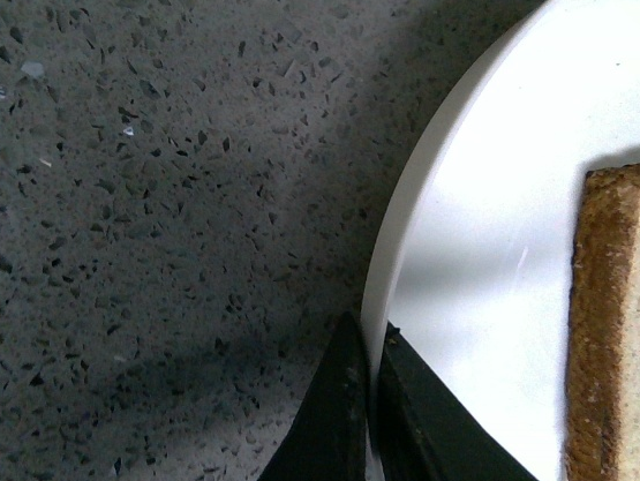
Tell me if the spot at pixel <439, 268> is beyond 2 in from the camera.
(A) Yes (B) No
A
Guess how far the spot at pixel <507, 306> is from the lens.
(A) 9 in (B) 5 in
B
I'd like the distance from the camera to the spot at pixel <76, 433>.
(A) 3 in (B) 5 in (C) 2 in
A
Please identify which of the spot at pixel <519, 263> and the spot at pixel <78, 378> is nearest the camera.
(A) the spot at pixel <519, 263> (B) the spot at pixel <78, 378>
B
